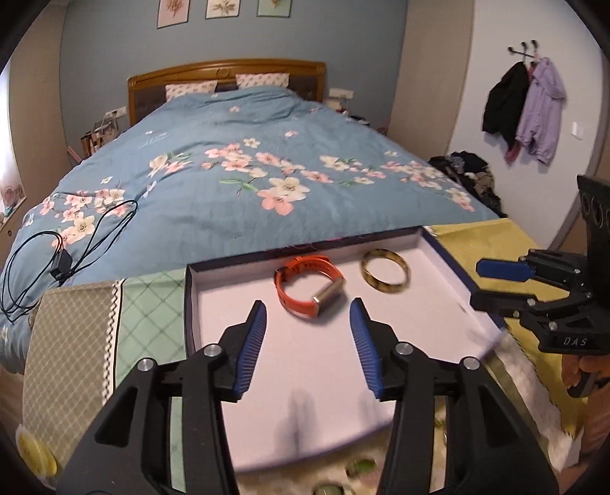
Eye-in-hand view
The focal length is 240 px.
Q: please estimate depth for the spot at pixel 385,411
(Unit: metres)
A: 0.146
Q: how far behind the watch @ 308,285, depth-wise, is the flowered bedspread @ 267,171? (Unit: metres)
A: 0.315
Q: If you measured straight from the shallow box @ 450,274 to the watch @ 308,285 with a ruler, what would you get? (Unit: metres)
A: 0.181
Q: What's the length of the vector from the spot at pixel 487,135 to the flowered bedspread @ 267,171? (Unit: metres)
A: 1.706
Q: So which is further, the spot at pixel 205,72 or the shallow box @ 450,274?
A: spot at pixel 205,72
Q: What's the 3D distance the spot at pixel 404,371 to the spot at pixel 397,95? (Unit: metres)
A: 2.748
Q: Depth reading at the spot at pixel 487,135? (Unit: metres)
A: 1.217
Q: Is it the spot at pixel 397,95 or the spot at pixel 177,105 that's closer to the camera?
A: spot at pixel 177,105
